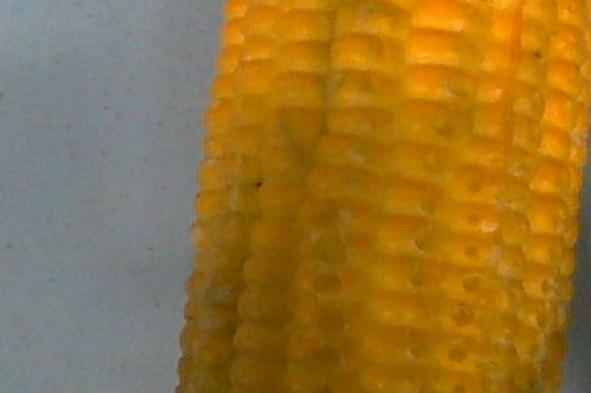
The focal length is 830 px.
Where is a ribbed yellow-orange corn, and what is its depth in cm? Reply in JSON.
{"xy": [389, 222], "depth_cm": 9.1}
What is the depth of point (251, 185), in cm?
9.7
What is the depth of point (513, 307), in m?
0.092
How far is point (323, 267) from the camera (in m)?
0.091
